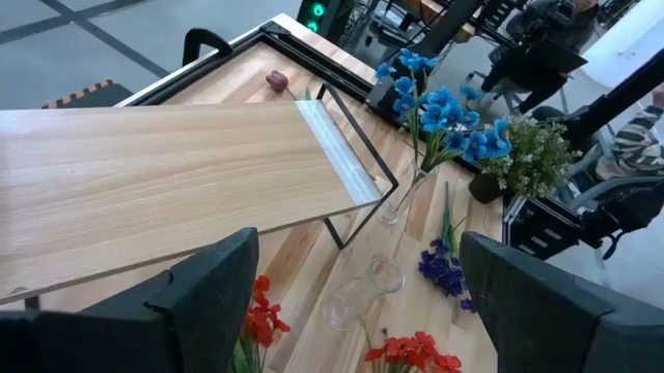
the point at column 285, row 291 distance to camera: 478 mm
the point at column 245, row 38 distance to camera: 781 mm
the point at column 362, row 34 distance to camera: 2328 mm
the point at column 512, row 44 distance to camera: 1634 mm
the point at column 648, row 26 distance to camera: 2980 mm
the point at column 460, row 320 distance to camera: 564 mm
